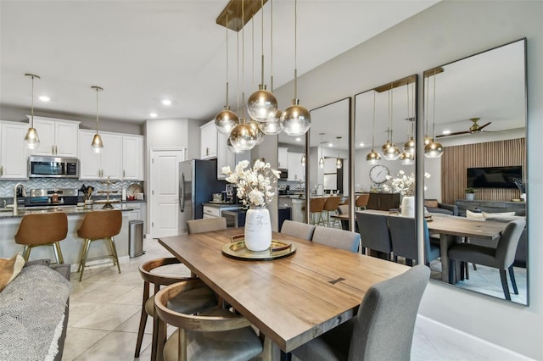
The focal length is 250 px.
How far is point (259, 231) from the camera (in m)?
1.771
